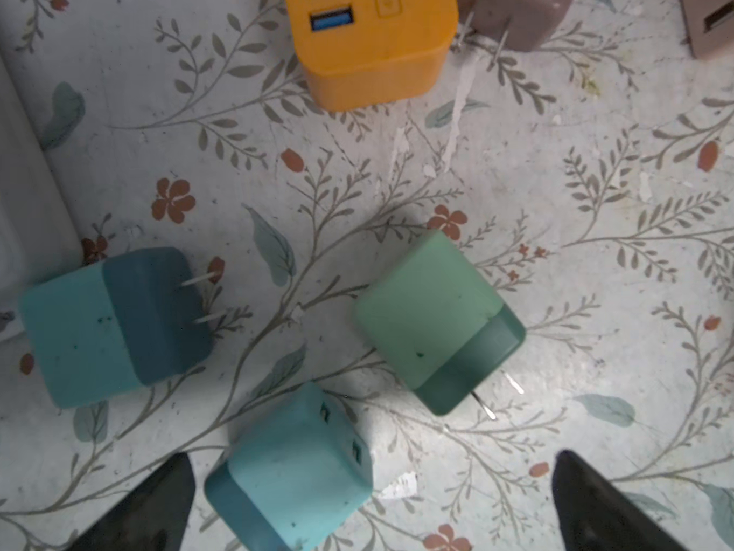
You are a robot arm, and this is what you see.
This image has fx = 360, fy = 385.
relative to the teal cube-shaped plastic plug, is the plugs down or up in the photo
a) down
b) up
b
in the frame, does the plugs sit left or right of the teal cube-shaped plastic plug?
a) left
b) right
b
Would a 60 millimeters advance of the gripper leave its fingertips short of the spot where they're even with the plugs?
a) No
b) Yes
a
